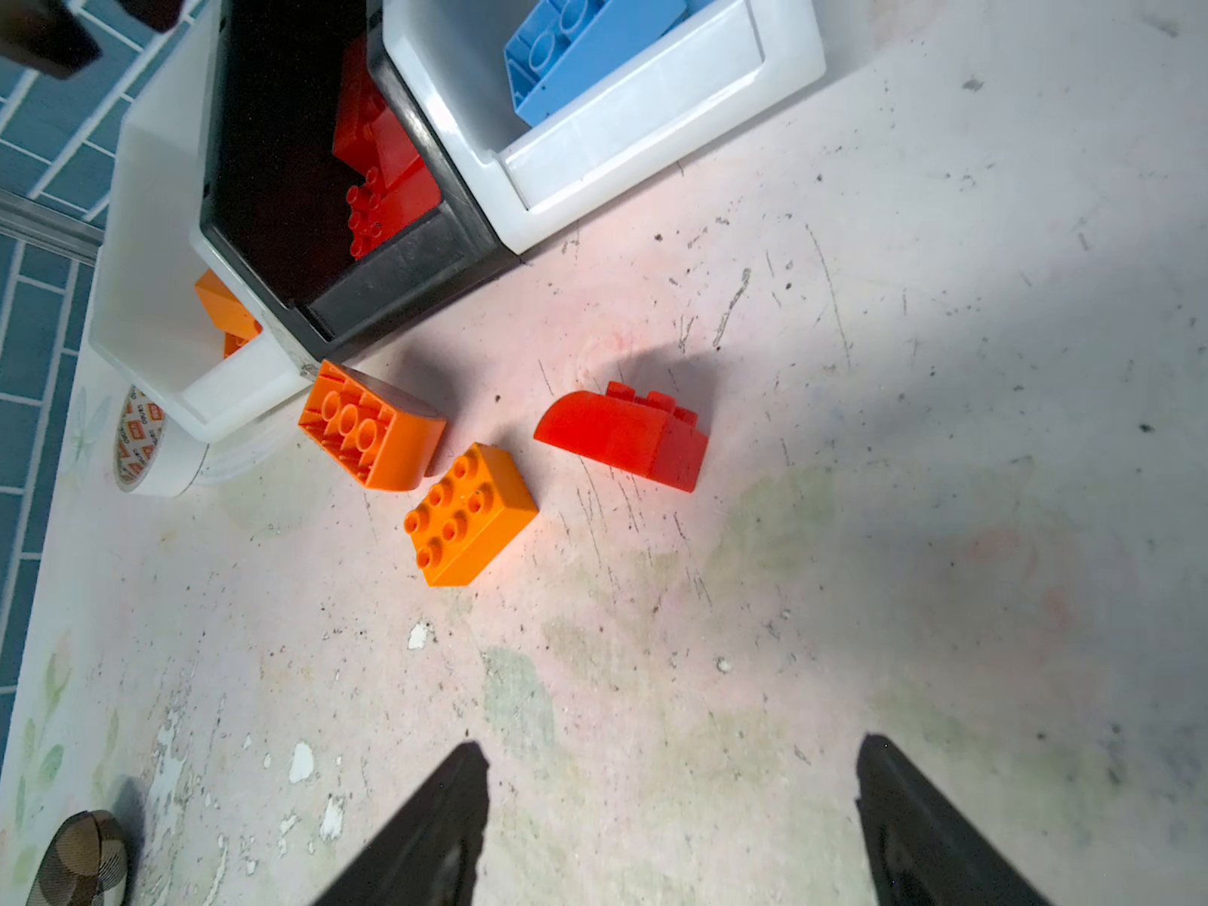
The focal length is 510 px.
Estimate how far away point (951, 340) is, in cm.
14.6
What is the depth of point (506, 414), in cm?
22.8
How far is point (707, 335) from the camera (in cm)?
18.5
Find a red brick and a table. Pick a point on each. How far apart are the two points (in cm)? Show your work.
Red brick: pixel (624, 436), depth ≈ 15.6 cm
Table: pixel (947, 548), depth ≈ 13.8 cm
Gap in the image plane ≈ 9.3 cm
Depth gap = 15.6 − 13.8 = 1.8 cm
Straight-line distance = √(gap in the image plane² + depth gap²) = √(9.3² + 1.8²) = 9.5 cm
